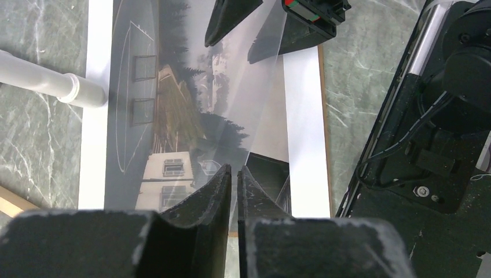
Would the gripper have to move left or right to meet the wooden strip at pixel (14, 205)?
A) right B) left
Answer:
B
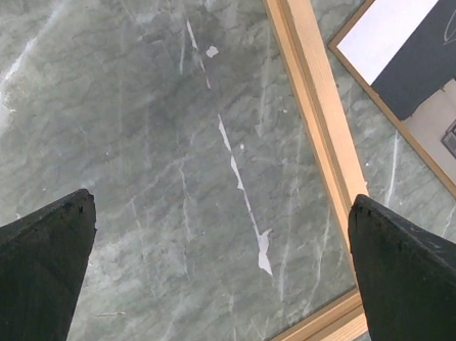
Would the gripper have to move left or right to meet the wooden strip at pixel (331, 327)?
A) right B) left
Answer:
A
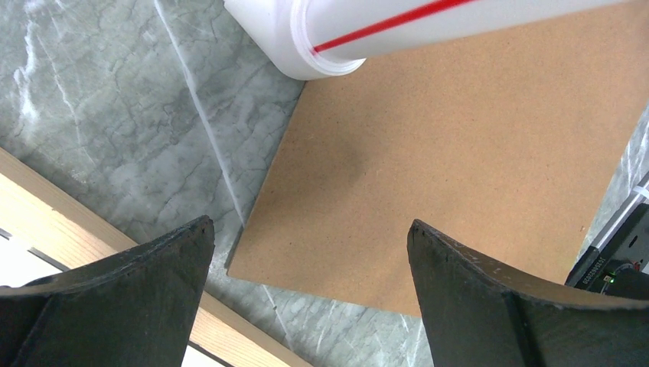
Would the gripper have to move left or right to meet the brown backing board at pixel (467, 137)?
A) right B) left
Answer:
A
